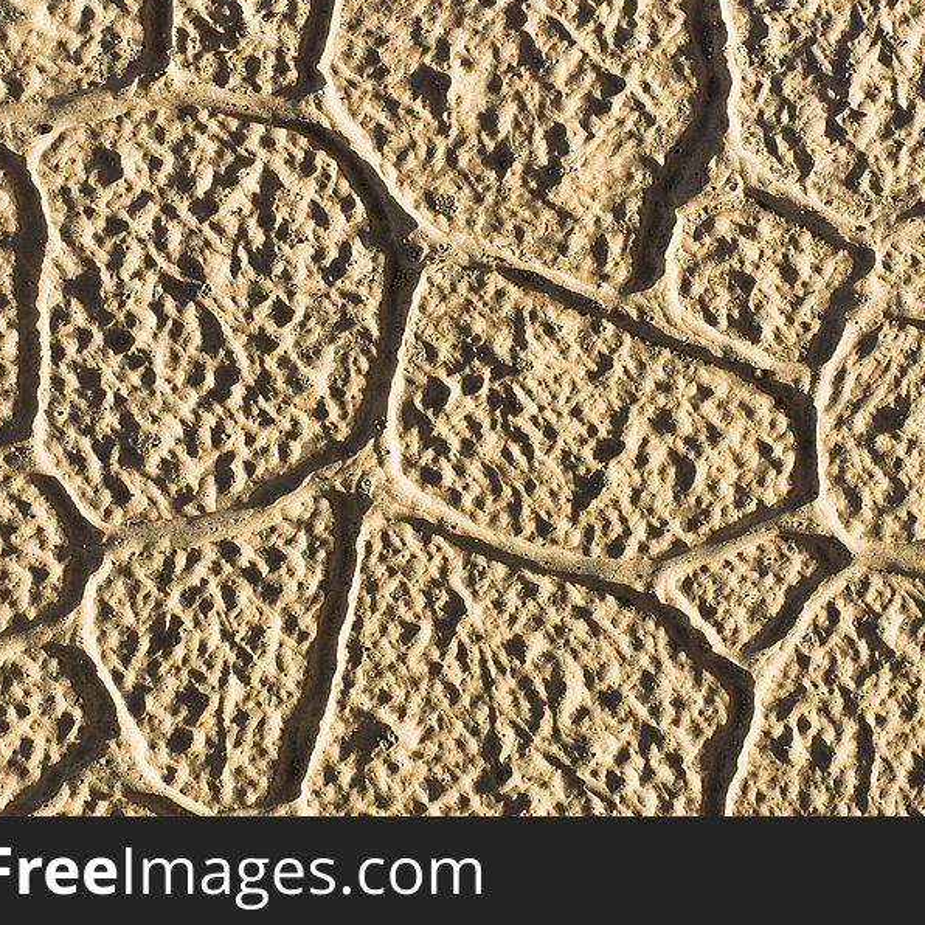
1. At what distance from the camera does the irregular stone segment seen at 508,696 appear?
Approximately 1.21 m.
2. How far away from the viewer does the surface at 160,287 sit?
Around 1.20 m.
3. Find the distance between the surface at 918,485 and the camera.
The camera is 1.24 m from the surface at 918,485.
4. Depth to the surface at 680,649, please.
1.22 m, roughly.
